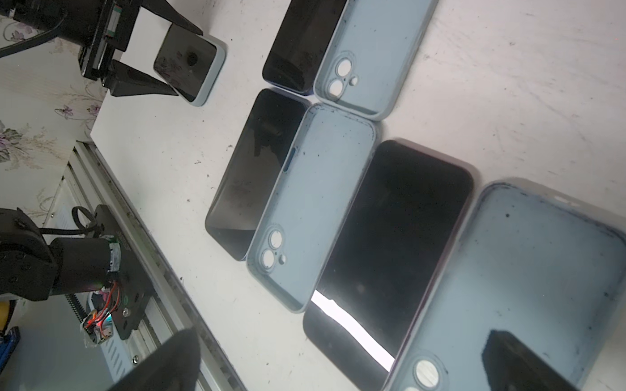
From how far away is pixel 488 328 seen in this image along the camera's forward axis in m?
0.16

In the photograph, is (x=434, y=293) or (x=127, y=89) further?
(x=127, y=89)

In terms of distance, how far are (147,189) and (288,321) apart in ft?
0.92

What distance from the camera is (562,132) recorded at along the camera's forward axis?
15.2cm

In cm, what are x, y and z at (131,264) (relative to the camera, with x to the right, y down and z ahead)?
(-22.1, 7.7, 40.0)

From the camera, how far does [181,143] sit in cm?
38.9

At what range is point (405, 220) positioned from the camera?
195mm

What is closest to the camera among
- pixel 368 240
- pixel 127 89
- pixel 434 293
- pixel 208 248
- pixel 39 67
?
pixel 434 293

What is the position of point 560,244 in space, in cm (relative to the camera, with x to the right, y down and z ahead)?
(12.9, 2.3, 14.7)

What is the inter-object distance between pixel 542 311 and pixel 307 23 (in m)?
0.27

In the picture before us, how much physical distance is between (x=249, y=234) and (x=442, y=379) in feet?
0.59

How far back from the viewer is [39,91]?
555mm

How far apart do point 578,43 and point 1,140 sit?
30.98 inches

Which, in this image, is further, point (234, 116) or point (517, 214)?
point (234, 116)

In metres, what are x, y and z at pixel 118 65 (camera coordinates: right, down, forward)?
(-0.220, -0.140, 0.357)

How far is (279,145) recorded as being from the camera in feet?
0.90

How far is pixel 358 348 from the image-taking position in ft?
0.67

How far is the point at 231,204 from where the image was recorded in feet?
0.99

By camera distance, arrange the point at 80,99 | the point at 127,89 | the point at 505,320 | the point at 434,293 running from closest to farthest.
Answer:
the point at 505,320 < the point at 434,293 < the point at 127,89 < the point at 80,99

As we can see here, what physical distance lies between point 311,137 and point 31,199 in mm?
643

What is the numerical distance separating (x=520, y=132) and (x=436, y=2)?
111 millimetres

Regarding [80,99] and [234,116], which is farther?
[80,99]

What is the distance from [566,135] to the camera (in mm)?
151
